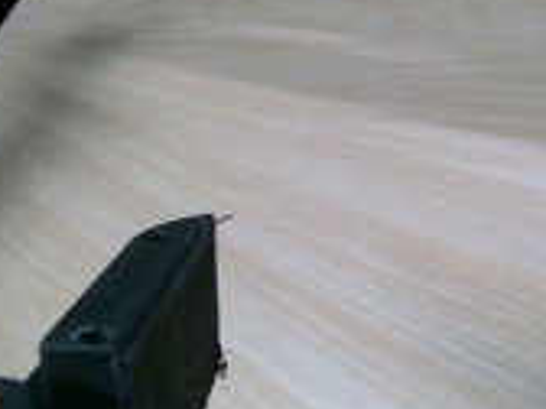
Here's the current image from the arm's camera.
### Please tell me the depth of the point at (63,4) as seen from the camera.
Approximately 55.0 cm.

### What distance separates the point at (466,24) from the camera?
That's 22.7 cm.

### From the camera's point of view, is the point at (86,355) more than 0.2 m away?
no

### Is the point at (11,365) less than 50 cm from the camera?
yes

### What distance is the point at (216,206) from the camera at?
Around 27.9 cm.

